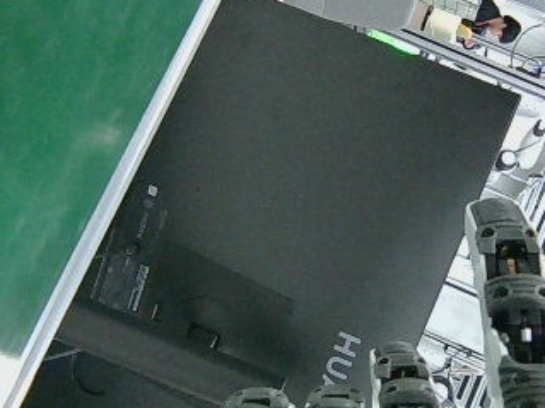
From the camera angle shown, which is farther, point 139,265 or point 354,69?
point 139,265

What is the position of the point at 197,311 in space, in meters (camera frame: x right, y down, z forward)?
(-0.060, 0.087, 0.649)

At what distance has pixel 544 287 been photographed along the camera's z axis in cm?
19.1

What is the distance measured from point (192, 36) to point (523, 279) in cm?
15.4

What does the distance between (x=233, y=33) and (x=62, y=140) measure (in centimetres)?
42.4

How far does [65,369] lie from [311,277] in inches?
9.64

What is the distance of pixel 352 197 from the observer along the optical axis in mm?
597

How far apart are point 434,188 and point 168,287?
9.22 inches

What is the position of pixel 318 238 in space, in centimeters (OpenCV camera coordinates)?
(3.5, 2.6, 60.8)

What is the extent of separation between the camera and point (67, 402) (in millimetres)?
708

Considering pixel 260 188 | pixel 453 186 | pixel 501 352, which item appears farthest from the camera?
pixel 260 188

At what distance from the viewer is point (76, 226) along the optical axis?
258 millimetres

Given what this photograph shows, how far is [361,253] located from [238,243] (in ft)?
0.33

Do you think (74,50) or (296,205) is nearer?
(74,50)

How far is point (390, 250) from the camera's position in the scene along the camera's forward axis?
59.0cm

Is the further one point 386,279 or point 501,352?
point 386,279

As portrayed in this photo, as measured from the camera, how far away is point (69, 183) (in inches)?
9.29

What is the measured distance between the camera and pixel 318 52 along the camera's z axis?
1.963ft

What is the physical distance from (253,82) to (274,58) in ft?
0.08

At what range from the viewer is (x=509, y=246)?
0.653 feet

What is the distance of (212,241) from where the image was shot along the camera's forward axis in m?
0.64

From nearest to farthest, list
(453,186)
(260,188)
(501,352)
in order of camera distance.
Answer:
1. (501,352)
2. (453,186)
3. (260,188)

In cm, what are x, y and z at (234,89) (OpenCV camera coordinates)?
(-2.9, -8.9, 62.5)
